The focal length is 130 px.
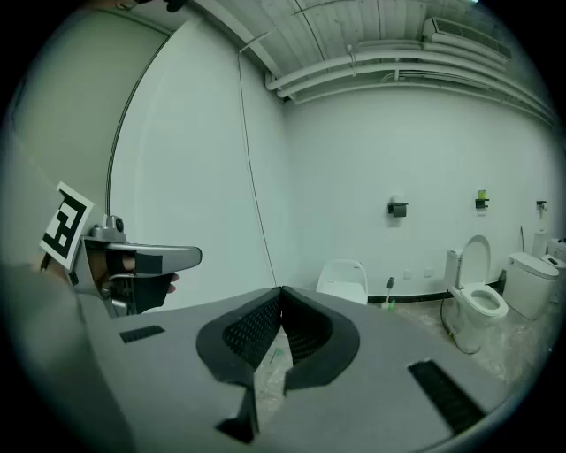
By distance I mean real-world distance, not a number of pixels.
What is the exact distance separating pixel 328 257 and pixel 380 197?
0.857 meters

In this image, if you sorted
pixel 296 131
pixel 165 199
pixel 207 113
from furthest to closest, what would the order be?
1. pixel 296 131
2. pixel 207 113
3. pixel 165 199

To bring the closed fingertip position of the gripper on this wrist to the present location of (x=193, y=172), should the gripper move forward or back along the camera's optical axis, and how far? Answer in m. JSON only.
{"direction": "forward", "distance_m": 0.448}

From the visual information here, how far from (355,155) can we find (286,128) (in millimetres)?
944

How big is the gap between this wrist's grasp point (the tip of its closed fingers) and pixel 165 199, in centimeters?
60.9

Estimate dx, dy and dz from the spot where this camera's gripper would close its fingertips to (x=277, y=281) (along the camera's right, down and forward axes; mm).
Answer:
(-57, 481, 1073)

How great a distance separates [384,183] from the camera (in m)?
1.136

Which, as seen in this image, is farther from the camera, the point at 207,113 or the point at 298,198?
the point at 298,198

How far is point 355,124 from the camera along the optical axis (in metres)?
1.167

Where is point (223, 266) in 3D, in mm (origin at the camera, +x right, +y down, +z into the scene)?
(-341, 238, 692)

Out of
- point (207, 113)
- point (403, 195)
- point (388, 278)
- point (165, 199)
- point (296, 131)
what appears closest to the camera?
point (165, 199)

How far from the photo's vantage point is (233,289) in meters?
0.737

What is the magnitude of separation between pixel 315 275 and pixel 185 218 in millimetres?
1474

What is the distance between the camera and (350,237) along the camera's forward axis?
1341mm

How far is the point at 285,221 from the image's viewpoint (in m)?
1.380

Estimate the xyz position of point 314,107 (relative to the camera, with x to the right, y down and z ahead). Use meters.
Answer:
(0.375, -1.453, 1.329)

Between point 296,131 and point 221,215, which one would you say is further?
point 296,131

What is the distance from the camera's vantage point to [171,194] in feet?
1.520

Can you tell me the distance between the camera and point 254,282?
0.908 metres

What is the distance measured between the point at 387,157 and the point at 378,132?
29.7cm

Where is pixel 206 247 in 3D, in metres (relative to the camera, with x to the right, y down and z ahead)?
(-0.391, 0.116, 0.613)

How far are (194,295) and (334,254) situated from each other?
1349 millimetres

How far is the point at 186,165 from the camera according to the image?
518 millimetres

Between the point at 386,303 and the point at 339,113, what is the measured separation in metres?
2.184

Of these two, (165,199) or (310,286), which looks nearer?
(165,199)

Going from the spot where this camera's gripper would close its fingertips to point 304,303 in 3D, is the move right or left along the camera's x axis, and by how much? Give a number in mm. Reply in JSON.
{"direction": "right", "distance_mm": 20}

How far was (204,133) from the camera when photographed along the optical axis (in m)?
0.589
